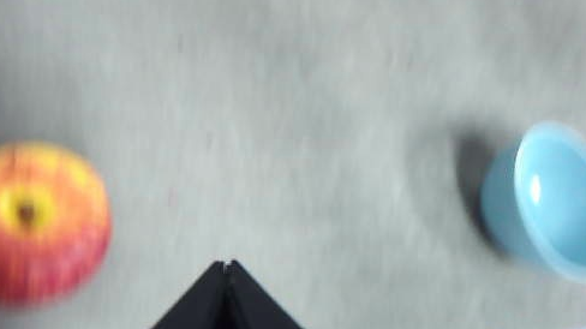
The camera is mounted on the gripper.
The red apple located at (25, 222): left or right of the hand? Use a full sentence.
Relative to the gripper, the red apple located at (25, 222) is on the left.
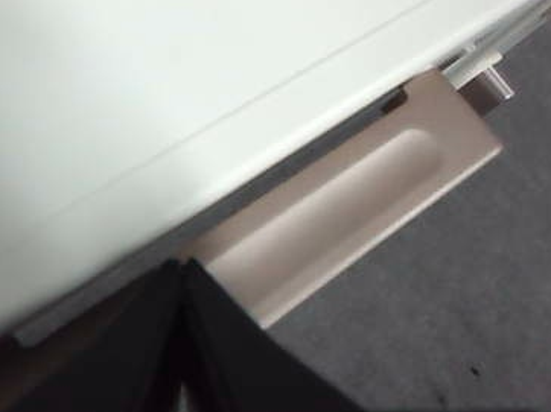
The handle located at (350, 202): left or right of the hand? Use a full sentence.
Relative to the gripper, the handle located at (350, 202) is on the right.
